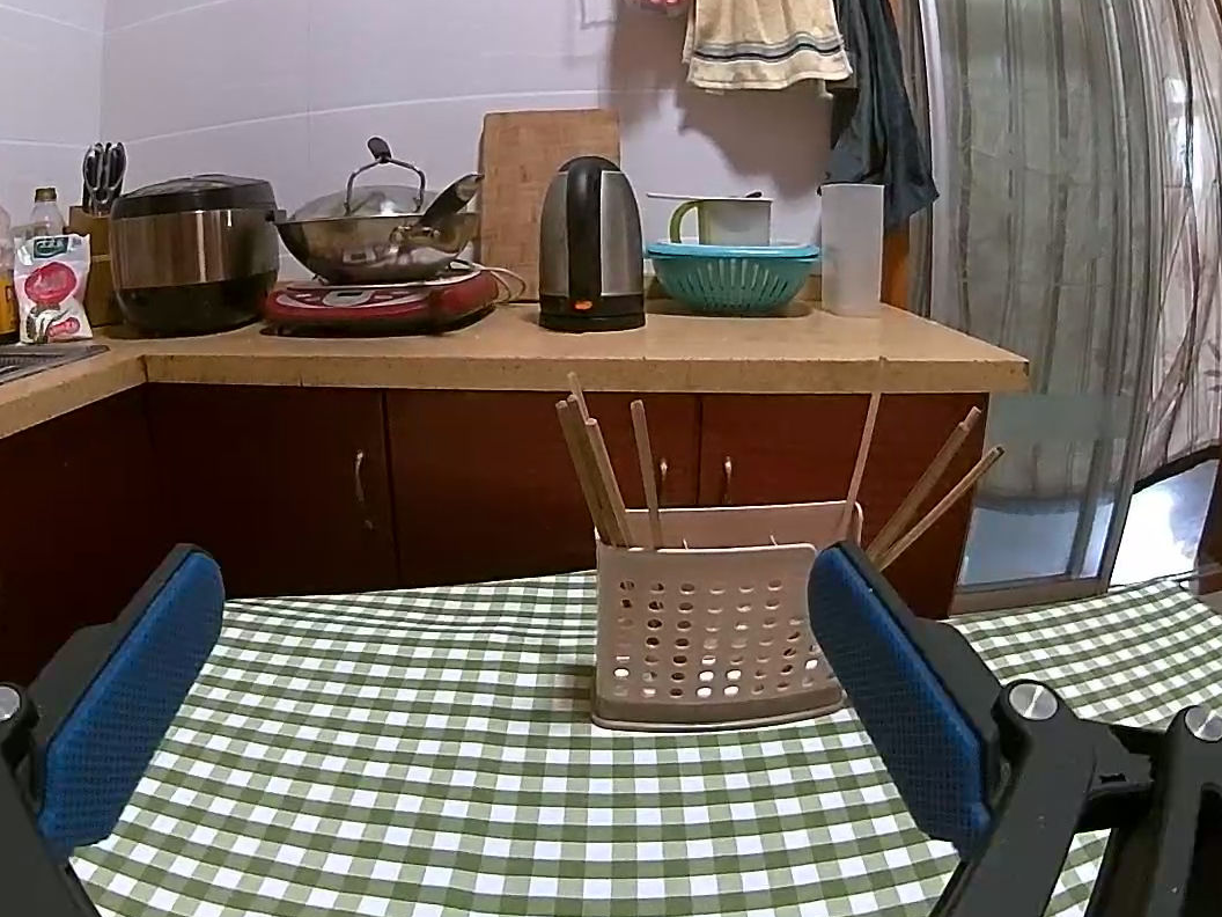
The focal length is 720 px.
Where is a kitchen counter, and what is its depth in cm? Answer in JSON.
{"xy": [578, 346], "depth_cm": 83.5}
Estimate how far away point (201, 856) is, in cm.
30.5
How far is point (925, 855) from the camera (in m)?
0.279
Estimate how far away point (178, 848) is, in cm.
30.7
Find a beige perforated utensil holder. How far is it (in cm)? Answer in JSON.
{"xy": [706, 638], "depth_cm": 41.8}
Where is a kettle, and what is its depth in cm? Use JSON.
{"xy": [590, 258], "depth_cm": 91.3}
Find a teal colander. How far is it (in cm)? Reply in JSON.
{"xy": [734, 277], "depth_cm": 101.6}
